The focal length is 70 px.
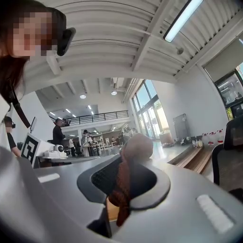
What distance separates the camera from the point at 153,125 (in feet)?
15.095

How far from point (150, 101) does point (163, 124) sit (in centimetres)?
171.5

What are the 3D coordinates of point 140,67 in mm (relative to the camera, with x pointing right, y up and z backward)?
(506, 1547, -1745)

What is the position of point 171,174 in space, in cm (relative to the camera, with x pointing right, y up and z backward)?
(33.2, -36.4, -35.7)

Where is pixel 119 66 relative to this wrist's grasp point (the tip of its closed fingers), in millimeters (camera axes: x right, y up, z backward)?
(-72, 1480, -1523)

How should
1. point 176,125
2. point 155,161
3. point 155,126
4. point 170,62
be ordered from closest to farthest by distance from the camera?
point 155,161 → point 170,62 → point 176,125 → point 155,126

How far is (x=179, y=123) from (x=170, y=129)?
65.9cm

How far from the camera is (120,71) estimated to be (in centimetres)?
162.4

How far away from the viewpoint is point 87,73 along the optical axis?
57.90 inches

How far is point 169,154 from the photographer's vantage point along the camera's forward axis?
5.623 feet

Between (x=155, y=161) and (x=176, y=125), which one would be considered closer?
(x=155, y=161)

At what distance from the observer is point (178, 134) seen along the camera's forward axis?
2.416 meters

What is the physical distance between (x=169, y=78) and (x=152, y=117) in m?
2.895

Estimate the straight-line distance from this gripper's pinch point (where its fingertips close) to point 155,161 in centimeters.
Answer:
72.3

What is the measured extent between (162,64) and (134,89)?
13.002 feet

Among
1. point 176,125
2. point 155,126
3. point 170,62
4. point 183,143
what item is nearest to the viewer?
point 170,62

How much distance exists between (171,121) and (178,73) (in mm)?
2034

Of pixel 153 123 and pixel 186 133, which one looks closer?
pixel 186 133

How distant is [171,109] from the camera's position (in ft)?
9.045

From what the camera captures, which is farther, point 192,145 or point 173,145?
point 173,145

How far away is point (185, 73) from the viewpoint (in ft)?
5.854

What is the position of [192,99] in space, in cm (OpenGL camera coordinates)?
(243.5, 76.6, -178.1)

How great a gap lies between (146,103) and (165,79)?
2.959 metres

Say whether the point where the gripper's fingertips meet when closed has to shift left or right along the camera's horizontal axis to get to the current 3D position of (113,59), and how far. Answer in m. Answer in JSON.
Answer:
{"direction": "left", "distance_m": 0.238}

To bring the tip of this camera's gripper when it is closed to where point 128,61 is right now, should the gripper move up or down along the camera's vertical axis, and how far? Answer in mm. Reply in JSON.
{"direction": "up", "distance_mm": 1626}

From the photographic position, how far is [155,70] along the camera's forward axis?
6.268 ft

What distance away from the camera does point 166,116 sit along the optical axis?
305.0 cm
